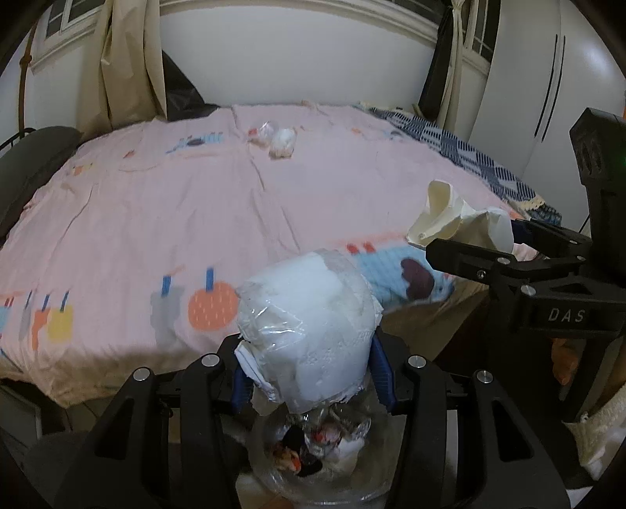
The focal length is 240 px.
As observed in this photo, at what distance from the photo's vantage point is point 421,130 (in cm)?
81.6

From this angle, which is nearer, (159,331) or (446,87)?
(159,331)

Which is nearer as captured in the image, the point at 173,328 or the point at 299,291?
the point at 299,291

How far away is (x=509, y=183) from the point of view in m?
0.57

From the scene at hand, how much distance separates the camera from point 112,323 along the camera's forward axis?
0.15 m

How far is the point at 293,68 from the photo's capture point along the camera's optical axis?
0.78 m

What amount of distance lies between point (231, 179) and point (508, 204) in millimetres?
630

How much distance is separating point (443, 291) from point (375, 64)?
1.13 meters

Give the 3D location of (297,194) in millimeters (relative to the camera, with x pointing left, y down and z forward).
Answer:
(19, -83, 322)

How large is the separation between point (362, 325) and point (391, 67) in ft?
4.22

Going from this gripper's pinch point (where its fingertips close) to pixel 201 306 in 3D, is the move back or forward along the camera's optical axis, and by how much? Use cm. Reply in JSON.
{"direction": "forward", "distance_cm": 5.2}

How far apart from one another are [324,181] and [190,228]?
0.682 feet

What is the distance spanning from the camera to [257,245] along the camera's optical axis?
24.1cm

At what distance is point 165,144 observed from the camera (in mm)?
459

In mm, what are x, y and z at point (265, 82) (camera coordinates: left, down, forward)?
(192, -712, 798)

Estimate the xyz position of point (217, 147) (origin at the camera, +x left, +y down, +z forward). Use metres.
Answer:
(0.194, -0.221, 0.434)

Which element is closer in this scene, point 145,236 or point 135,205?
point 145,236

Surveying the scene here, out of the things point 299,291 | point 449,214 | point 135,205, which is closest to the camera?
point 299,291

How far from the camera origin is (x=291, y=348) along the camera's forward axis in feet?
0.26

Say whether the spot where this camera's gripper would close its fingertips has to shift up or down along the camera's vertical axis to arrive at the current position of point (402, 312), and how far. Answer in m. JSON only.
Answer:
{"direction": "down", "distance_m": 0.025}

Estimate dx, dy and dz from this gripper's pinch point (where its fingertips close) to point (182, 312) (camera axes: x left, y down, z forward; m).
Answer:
(0.107, 0.013, 0.045)

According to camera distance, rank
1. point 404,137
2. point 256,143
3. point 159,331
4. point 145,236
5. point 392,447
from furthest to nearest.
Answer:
point 404,137 → point 256,143 → point 392,447 → point 145,236 → point 159,331

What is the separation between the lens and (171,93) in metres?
0.64

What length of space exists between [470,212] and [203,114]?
2.784 feet

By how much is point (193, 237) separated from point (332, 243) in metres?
0.15

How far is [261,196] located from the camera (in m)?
0.31

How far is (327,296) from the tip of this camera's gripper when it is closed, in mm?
45
